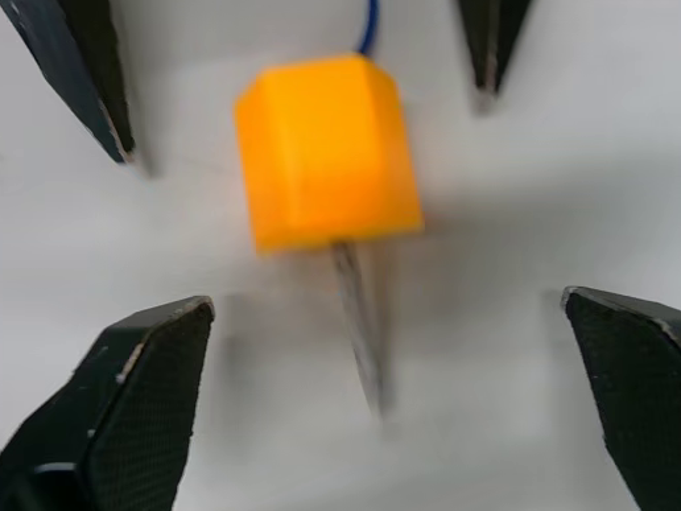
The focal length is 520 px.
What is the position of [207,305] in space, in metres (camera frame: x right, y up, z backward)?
(-0.026, -0.010, -0.100)

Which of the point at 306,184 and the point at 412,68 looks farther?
the point at 412,68

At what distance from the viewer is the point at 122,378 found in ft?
0.212

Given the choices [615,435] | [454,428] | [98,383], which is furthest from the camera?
[454,428]

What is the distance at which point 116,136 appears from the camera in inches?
3.70

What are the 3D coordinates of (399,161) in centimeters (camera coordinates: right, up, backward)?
(1.1, 1.7, -9.5)

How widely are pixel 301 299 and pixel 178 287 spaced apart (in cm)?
2.6

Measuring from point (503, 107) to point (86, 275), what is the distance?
0.311ft

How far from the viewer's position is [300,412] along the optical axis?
105 mm

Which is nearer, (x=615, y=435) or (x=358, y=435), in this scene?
(x=615, y=435)

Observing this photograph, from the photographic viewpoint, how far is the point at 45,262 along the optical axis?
0.357 ft

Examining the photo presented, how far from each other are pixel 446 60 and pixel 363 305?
0.055 metres

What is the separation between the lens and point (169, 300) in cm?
10.8

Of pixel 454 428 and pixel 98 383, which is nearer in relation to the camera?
pixel 98 383

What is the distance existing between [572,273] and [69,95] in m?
0.103

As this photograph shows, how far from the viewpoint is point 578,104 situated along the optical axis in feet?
0.360

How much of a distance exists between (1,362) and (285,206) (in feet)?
0.237

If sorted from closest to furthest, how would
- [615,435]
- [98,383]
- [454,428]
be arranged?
[98,383] → [615,435] → [454,428]

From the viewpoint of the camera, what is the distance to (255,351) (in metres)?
0.106

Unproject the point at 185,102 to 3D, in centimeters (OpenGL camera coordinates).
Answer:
(-3.3, 3.3, -11.1)

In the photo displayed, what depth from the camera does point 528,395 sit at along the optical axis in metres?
0.105

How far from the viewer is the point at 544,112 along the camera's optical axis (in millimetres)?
110

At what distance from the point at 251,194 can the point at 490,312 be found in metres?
0.054
